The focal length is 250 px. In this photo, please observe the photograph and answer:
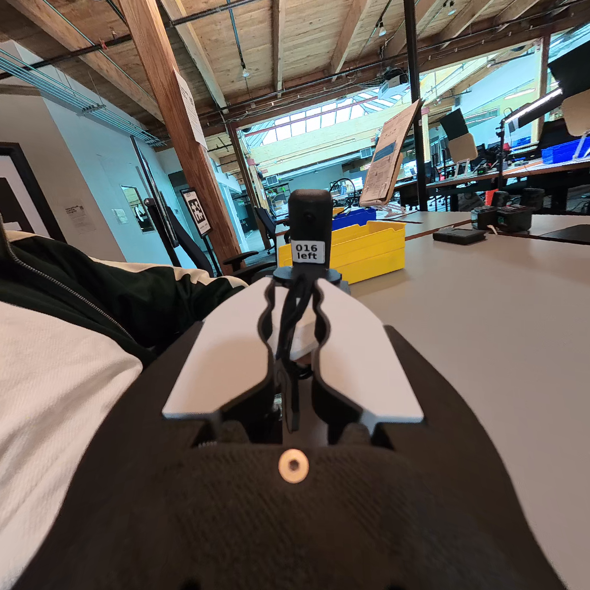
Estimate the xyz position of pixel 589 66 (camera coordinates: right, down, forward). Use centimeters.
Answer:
(150.3, -116.6, 126.3)

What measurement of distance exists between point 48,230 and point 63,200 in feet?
12.44

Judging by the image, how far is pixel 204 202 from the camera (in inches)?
71.48

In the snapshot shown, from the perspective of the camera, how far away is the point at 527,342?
275mm

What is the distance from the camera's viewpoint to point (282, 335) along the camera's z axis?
0.17 metres

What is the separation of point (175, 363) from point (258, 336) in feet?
0.09

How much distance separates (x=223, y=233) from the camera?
1.90 m

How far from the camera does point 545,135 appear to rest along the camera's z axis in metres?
2.61

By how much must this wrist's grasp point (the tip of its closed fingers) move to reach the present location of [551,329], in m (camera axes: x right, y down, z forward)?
(0.293, 0.047, 0.138)

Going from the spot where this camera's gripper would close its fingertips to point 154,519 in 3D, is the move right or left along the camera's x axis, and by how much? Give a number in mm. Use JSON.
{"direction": "left", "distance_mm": 24}

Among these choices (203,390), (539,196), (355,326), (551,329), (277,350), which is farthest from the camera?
(539,196)

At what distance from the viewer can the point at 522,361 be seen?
0.25 m

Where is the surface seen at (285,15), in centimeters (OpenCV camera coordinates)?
(-12.9, -397.0, 351.2)

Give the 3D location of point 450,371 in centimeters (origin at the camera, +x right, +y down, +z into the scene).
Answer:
(16.7, 8.2, 26.6)

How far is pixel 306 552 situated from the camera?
0.132ft

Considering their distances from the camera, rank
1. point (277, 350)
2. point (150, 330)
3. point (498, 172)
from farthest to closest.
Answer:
1. point (498, 172)
2. point (150, 330)
3. point (277, 350)

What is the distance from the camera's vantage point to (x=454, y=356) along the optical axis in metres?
0.28

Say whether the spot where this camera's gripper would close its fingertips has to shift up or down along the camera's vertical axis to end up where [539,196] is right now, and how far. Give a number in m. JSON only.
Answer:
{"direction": "up", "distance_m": 0.224}

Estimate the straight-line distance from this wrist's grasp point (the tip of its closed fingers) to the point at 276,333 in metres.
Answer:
0.04

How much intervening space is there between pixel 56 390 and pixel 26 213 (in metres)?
0.62

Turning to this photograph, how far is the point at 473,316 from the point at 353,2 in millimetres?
5435

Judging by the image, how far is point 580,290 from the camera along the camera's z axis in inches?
13.07

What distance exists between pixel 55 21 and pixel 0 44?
2.454 feet

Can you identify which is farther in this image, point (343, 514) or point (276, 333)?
point (276, 333)

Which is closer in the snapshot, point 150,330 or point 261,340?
point 261,340

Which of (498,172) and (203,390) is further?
(498,172)

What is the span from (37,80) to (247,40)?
281.8 cm
